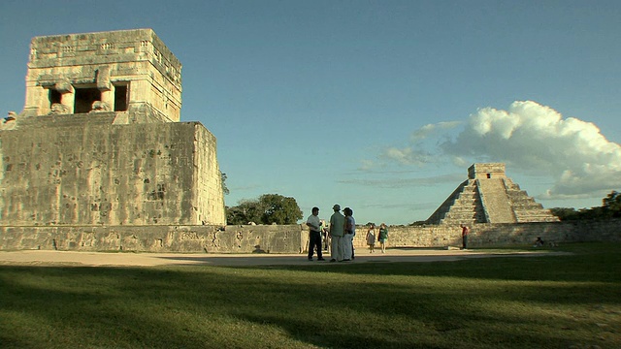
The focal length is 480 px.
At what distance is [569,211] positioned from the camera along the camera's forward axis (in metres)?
76.0

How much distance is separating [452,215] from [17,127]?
2765 centimetres

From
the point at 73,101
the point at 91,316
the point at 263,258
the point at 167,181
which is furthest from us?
the point at 73,101

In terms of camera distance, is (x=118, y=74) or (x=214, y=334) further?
(x=118, y=74)

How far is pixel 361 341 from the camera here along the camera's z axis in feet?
12.2

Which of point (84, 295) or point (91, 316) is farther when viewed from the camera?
point (84, 295)

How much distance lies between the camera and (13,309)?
488 centimetres

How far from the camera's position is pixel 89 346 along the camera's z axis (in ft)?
11.8

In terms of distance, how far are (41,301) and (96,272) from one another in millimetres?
2688

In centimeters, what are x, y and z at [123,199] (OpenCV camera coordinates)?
(-643, 85, 1650)

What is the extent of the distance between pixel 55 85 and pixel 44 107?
3.56 ft

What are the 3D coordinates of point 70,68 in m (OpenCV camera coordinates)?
(-9.64, -4.27, 19.23)

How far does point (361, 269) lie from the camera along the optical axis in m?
9.12

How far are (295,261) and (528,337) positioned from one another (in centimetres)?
817

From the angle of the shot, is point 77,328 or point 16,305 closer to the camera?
point 77,328

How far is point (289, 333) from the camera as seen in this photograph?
13.0 feet

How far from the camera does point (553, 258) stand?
12180 mm

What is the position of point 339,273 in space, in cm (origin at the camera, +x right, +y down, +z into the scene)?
(49, 169, 813)

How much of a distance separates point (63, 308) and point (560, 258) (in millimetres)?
11444

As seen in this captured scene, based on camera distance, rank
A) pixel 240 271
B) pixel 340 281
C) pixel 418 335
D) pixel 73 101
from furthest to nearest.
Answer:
pixel 73 101 > pixel 240 271 > pixel 340 281 > pixel 418 335

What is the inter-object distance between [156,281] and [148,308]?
2.08m

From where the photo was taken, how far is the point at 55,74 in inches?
759

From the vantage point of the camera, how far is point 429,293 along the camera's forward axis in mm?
5820
